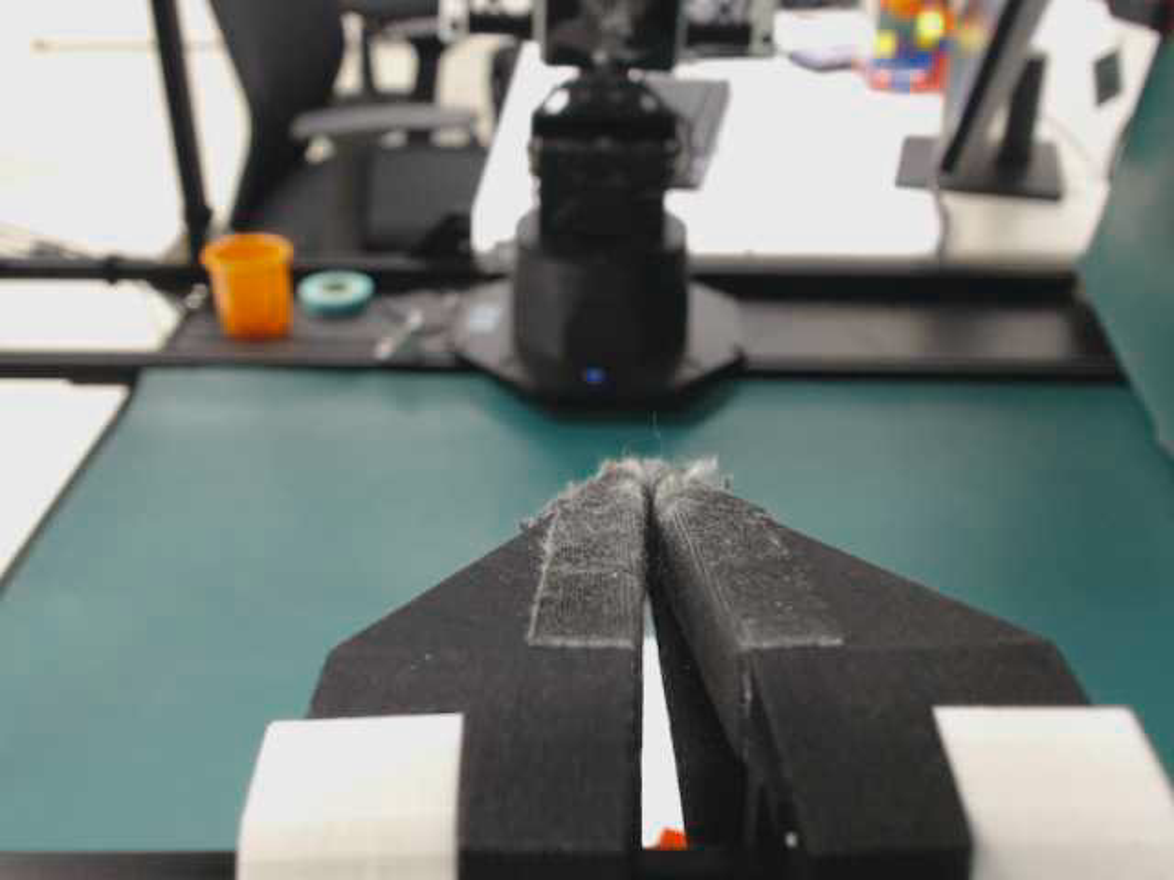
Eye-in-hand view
| the orange cup max extent | 0.078 m |
| the orange cup physical width | 0.056 m |
| depth at the orange cup | 0.816 m |
| 3D distance between the arm bases seen at [604, 275] and the orange cup seen at [248, 279] | 0.254 m |
